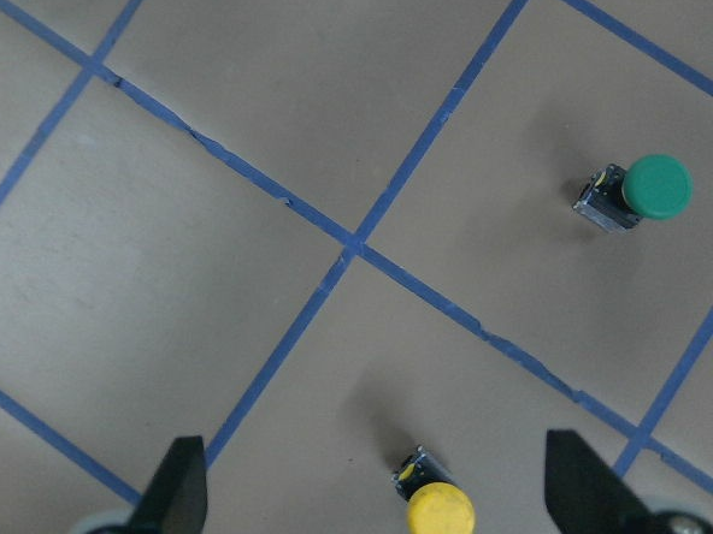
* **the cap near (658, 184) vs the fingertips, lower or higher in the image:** Higher.
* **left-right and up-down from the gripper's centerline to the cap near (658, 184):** 17.8 centimeters to the right / 7.4 centimeters up.
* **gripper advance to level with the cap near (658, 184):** 17.5 centimeters.
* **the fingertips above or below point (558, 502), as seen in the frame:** Above.
